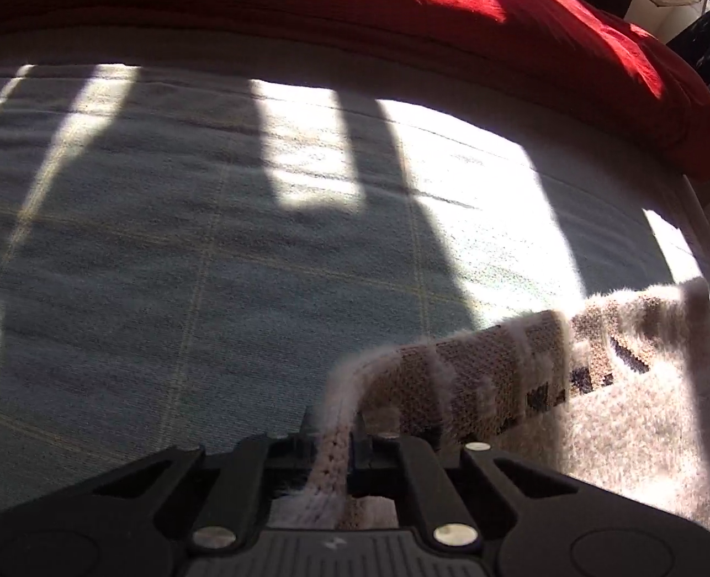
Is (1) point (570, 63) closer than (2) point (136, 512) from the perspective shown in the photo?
No

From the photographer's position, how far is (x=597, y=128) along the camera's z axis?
1.931 ft

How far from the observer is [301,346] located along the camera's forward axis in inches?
10.14

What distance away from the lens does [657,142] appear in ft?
1.951

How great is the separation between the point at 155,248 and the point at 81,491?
234 mm

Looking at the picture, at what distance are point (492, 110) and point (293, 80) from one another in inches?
10.21

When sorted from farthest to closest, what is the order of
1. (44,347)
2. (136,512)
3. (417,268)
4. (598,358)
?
(417,268) > (598,358) > (44,347) > (136,512)

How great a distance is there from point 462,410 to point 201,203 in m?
0.235

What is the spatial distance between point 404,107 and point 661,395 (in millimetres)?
383

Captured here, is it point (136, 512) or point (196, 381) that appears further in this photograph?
point (196, 381)

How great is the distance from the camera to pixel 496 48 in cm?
48.3

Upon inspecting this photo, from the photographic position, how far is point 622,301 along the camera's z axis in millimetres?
259

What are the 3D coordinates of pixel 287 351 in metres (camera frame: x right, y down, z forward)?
(-0.042, 0.040, 0.253)

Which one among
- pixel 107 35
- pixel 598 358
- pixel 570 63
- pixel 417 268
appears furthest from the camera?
pixel 570 63

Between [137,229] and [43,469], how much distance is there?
177mm

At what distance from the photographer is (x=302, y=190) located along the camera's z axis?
0.327 metres

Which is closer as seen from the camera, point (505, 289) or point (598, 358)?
point (598, 358)

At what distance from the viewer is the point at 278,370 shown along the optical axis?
0.804 feet

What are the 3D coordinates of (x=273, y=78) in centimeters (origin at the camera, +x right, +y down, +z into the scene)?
(-8.6, -23.1, 40.3)

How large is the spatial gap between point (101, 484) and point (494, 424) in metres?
0.189

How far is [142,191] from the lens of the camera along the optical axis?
28.5cm

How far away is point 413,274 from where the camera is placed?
312mm

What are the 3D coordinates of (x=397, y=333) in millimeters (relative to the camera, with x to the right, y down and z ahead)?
(29, 31, 281)
